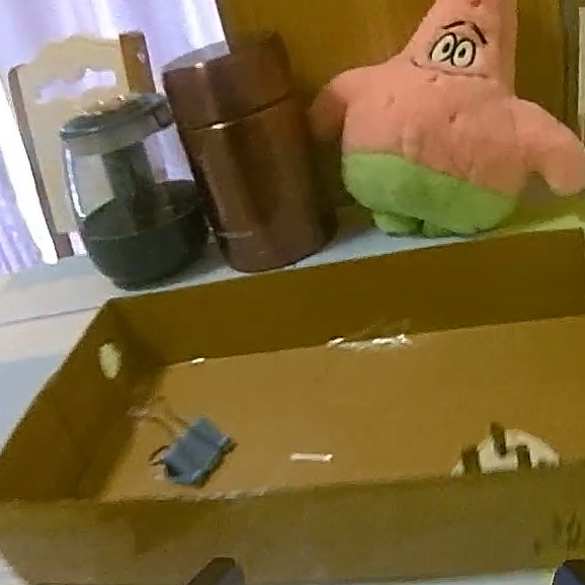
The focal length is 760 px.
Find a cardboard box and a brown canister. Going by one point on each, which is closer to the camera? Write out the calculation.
Cardboard box: at (352, 384), depth ≈ 48.0 cm
Brown canister: at (240, 114), depth ≈ 57.5 cm
Compare the depths: 48.0 < 57.5
Answer: cardboard box
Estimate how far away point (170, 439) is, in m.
0.470
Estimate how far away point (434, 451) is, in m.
0.416
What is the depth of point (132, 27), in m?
1.360
